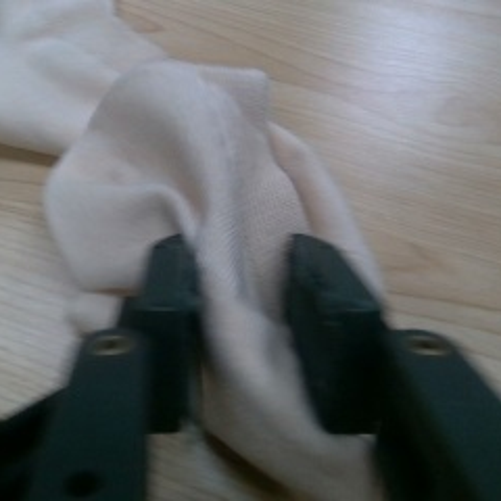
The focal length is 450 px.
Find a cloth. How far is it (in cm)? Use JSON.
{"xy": [30, 74], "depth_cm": 12.8}
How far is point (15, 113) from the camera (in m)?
0.125
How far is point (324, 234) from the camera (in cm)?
10.1
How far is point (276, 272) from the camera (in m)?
0.095
